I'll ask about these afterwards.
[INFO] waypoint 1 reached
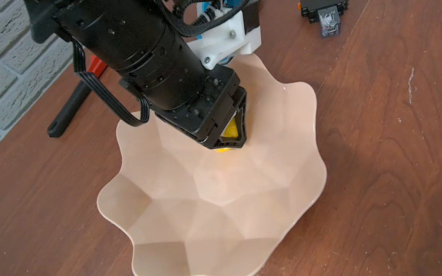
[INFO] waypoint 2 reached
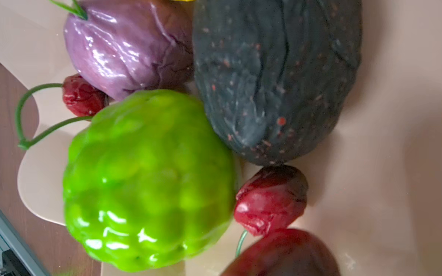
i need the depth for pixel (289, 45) 67 mm.
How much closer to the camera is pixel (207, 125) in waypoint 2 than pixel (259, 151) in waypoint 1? 200 mm.
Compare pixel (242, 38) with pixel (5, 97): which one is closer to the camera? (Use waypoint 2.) Pixel (242, 38).
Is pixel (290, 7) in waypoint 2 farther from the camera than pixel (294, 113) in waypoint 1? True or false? False.
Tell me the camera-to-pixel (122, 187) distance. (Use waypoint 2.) 88 mm.
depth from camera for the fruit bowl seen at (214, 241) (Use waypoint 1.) 259 mm.
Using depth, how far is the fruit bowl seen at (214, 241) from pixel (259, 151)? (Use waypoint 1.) 109 mm.
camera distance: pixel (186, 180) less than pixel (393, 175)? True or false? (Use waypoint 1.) False.
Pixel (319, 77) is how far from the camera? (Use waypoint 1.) 346 mm.
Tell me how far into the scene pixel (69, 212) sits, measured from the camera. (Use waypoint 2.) 94 mm.
